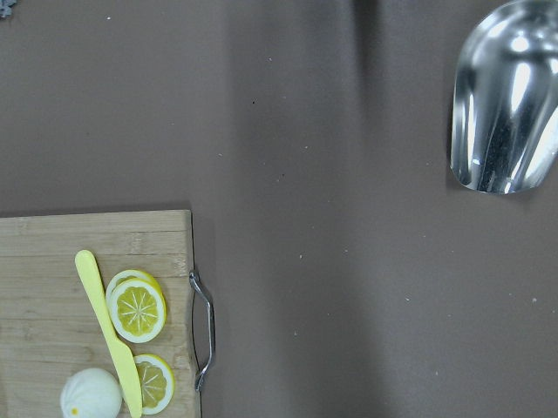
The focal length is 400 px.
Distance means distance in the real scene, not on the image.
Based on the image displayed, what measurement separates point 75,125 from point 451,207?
0.387 m

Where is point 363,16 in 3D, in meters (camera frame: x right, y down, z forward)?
(0.076, -0.174, 0.367)

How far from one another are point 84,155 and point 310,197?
247 mm

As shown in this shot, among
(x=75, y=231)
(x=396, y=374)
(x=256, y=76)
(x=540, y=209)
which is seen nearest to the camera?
(x=540, y=209)

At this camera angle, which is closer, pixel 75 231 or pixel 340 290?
pixel 340 290

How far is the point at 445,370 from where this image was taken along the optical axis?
356 millimetres

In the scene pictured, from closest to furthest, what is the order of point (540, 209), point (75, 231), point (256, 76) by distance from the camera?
point (540, 209), point (256, 76), point (75, 231)

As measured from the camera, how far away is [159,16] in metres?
0.409

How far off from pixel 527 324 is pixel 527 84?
19.8cm

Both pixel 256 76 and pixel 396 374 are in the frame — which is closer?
pixel 396 374

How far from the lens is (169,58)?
16.03 inches

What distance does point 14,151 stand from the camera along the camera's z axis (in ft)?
1.469

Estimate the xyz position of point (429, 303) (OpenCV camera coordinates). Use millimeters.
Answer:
(132, 85, 358)

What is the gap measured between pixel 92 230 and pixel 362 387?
0.304 meters

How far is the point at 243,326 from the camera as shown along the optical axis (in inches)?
15.51

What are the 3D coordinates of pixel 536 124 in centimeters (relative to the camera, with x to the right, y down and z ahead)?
(20.1, -6.6, 31.5)

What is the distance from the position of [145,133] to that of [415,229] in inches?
11.08

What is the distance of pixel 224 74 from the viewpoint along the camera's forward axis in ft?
1.296

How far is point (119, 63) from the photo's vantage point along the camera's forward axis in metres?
0.419

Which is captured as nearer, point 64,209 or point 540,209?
point 540,209

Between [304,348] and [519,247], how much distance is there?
20.9cm

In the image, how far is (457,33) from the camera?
0.350 metres

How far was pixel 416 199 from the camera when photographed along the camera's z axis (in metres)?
0.359
